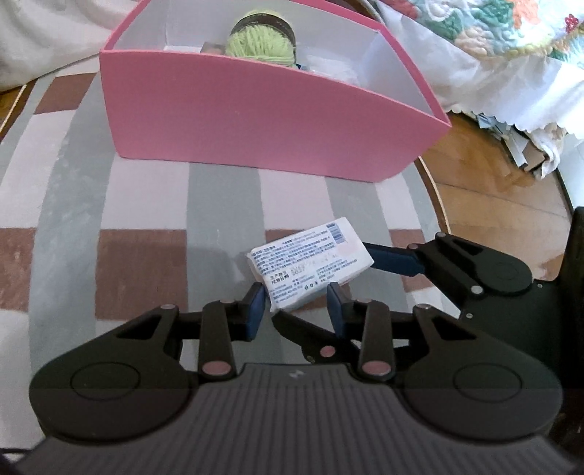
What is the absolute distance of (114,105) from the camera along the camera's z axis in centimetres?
14.4

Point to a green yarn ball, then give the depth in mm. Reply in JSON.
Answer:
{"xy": [259, 45], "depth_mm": 203}

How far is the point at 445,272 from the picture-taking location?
14.3 cm

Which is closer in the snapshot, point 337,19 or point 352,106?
point 352,106

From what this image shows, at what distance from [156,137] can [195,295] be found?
0.122m

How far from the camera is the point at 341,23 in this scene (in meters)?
0.279

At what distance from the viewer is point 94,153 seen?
7.38 inches

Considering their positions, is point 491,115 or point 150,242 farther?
point 491,115

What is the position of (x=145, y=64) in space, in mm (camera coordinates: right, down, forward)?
(-88, -95, 123)

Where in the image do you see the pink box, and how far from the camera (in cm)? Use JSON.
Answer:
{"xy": [255, 121], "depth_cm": 18.6}

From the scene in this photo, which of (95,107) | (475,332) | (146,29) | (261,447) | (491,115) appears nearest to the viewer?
(261,447)

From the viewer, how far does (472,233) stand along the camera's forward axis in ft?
1.134

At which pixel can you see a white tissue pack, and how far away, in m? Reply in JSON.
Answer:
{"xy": [310, 261], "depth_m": 0.161}

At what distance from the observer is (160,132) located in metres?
0.180

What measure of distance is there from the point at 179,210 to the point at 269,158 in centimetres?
8.8

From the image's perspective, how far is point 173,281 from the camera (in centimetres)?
17.6

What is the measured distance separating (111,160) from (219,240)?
0.397 feet

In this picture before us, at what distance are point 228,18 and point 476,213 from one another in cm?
46.2

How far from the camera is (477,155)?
0.482 metres

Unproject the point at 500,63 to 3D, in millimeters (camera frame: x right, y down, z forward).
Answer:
(354, -276, 302)
